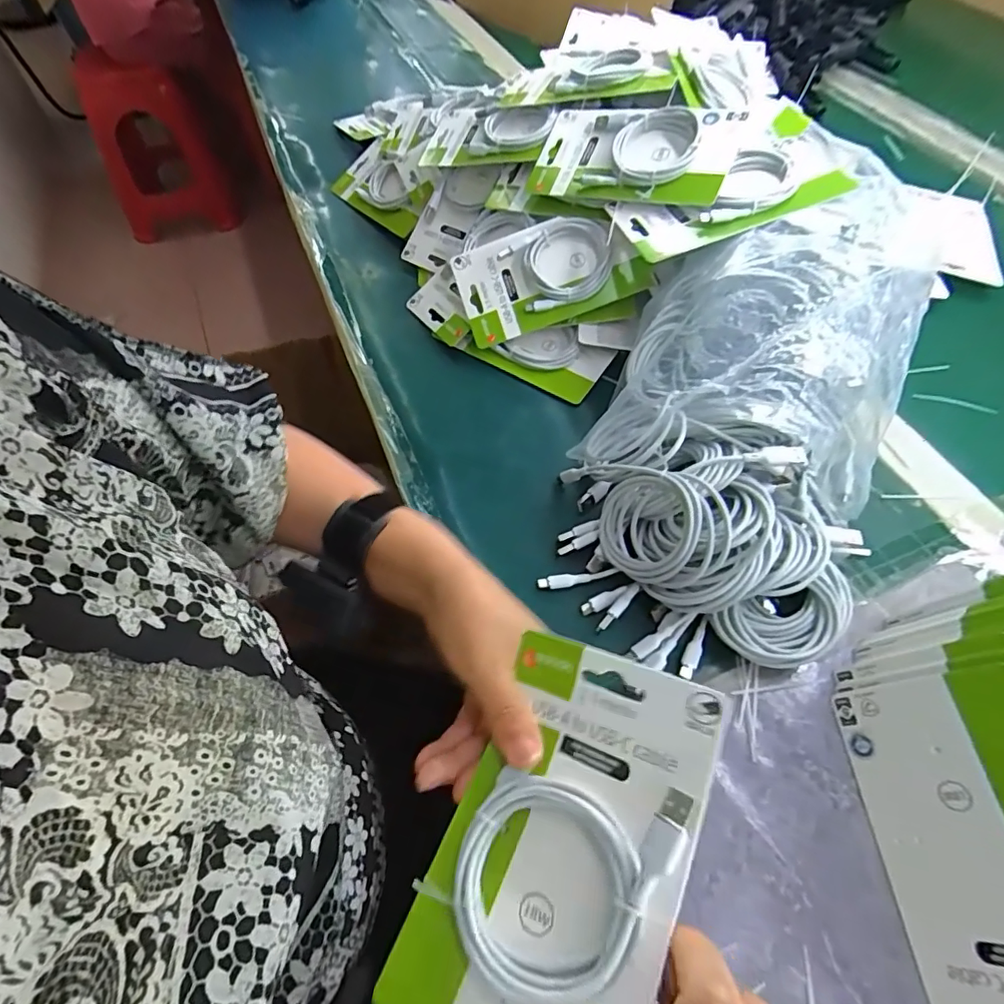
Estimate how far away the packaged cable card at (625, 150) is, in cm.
49.3
